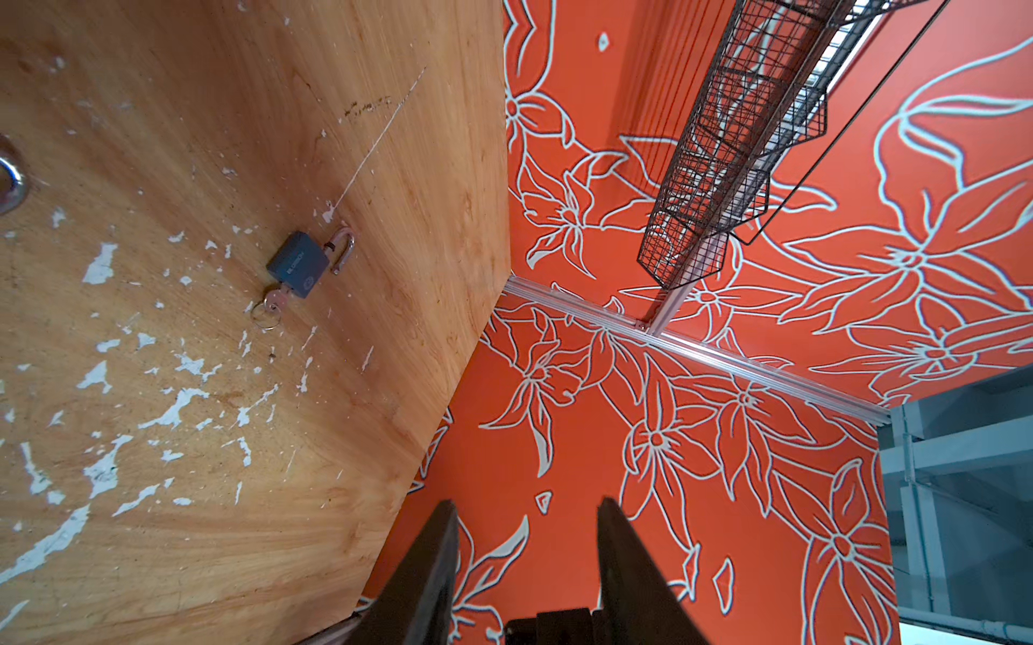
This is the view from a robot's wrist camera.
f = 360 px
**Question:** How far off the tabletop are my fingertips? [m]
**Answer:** I'd estimate 0.223 m.

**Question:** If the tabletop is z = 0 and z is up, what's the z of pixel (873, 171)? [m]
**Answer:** It's 0.515 m up.

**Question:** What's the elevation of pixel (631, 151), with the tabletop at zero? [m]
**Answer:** Its height is 0.207 m.

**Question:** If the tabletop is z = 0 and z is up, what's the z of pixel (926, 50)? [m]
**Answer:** Its height is 0.466 m.

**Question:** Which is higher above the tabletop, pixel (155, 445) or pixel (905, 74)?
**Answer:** It's pixel (905, 74).

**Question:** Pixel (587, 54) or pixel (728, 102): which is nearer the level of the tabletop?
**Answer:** Pixel (587, 54) is lower.

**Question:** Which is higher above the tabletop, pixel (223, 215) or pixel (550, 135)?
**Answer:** It's pixel (550, 135).

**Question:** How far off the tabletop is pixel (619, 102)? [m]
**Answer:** It's 0.170 m up.

